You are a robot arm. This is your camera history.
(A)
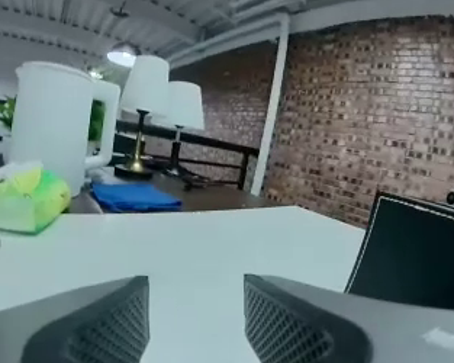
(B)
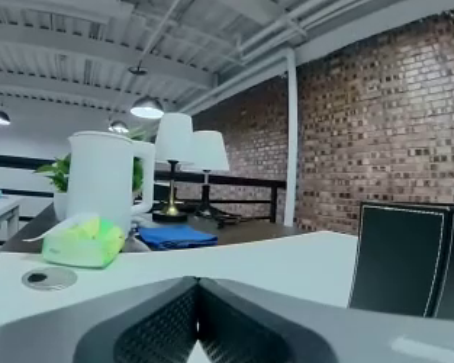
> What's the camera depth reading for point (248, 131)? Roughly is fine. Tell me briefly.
Point (248, 131) sits about 3.3 m away.
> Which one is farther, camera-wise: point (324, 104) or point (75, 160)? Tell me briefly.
Point (324, 104) lies farther out.
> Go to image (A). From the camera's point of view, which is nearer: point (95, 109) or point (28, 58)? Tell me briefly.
It looks like point (95, 109) is nearer.
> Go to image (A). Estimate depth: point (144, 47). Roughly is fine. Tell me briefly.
4.2 m from the camera.
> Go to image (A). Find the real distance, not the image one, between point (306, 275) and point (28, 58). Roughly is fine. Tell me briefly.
Estimated: 5.4 m.
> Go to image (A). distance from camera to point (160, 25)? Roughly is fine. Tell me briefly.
Roughly 2.9 m from the viewpoint.
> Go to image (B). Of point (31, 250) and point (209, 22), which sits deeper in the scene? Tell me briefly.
Point (209, 22) sits farther back.
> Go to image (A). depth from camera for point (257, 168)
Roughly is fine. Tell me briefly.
I'd estimate 2.6 m.
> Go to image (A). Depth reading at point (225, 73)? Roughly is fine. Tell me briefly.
About 3.1 m.
